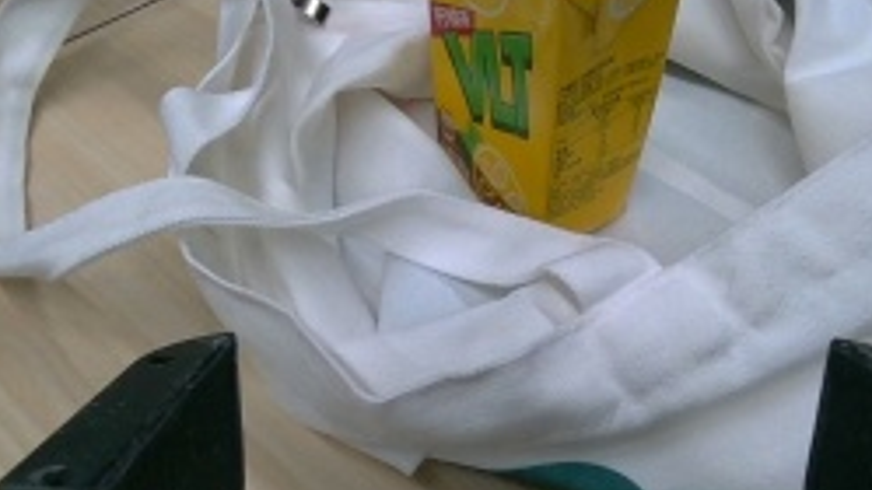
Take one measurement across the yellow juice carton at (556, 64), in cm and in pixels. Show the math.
Physical size ≈ 7.1 cm
Edges: (432, 64), (663, 64)
Size in the image = 663 − 432 = 231 px
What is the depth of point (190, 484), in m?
0.081
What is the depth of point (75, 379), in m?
0.226
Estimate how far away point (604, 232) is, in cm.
26.5
